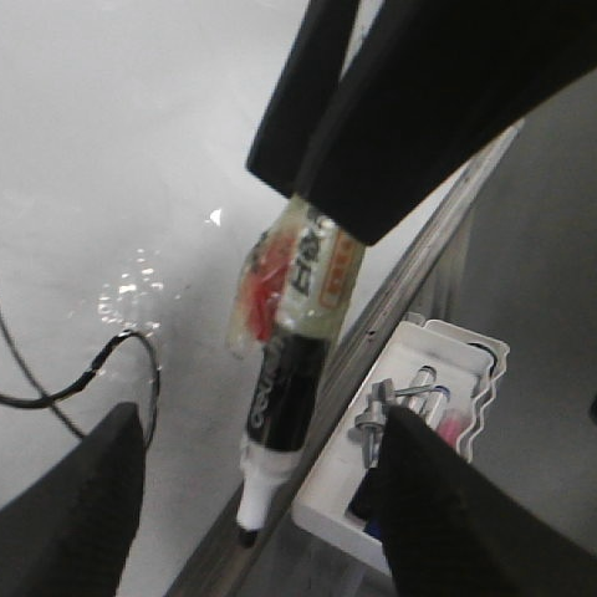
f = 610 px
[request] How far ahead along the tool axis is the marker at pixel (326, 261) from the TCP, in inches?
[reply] 0.9 inches
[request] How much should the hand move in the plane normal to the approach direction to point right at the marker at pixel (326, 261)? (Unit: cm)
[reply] 1.4 centimetres right, 3.0 centimetres up
